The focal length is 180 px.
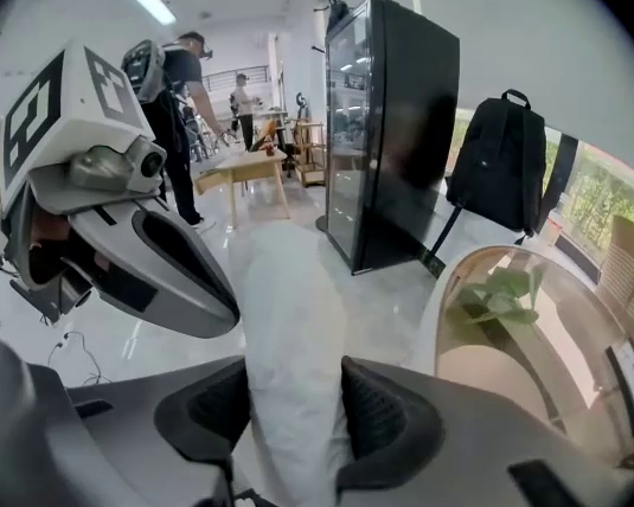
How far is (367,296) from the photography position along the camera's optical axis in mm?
800

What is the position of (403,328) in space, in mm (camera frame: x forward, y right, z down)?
(660, 352, 294)

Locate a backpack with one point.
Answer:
(501, 166)

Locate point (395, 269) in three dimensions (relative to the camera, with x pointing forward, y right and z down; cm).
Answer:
(95.4, 42.7, 8.2)

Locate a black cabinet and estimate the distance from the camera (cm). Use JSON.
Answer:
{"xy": [389, 130], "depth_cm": 55.5}

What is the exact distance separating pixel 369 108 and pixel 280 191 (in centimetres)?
99.2

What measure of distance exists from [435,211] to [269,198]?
162.7 cm

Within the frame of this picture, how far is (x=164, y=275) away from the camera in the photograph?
77 millimetres

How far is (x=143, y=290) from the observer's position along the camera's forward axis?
0.07 metres

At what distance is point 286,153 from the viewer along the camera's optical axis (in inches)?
107.36

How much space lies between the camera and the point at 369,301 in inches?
30.66

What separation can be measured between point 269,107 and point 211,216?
3.46m

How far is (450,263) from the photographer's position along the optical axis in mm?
235

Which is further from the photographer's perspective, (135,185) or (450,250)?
(450,250)

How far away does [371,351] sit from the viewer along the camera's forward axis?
1.920ft

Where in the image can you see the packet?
(292, 355)

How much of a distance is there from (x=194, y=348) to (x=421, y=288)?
1.06 meters

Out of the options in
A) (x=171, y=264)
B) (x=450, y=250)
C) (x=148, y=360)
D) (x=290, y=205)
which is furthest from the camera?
(x=290, y=205)

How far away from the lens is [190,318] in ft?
0.28

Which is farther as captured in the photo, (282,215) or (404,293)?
(282,215)
